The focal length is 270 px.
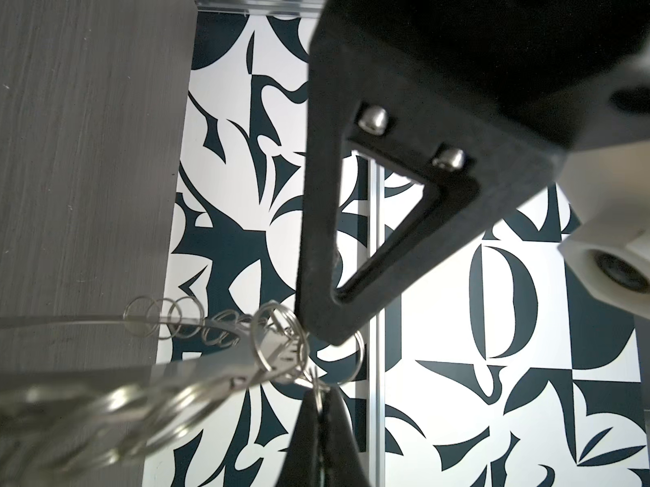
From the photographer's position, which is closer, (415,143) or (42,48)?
(415,143)

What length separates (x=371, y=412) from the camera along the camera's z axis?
0.498 m

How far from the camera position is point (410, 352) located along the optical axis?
0.542 m

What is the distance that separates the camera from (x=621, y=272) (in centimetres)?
9.7

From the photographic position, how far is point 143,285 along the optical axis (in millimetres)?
442

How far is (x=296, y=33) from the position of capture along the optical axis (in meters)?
0.633

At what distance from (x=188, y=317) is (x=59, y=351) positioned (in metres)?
0.234

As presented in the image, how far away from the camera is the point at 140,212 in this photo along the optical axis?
430 mm

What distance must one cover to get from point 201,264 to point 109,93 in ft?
0.982

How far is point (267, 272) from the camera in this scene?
559 millimetres

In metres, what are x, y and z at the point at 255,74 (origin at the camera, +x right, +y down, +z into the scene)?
(-0.156, -0.356, 0.615)

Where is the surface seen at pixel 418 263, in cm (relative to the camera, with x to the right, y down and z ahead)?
(2.8, 0.6, 8.1)

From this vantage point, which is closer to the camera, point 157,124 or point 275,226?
point 157,124

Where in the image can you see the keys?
(282, 343)

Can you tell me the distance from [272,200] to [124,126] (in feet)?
0.881

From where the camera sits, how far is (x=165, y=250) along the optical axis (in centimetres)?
50.3

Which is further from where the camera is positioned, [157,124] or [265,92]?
[265,92]

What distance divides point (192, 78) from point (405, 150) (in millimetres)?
693
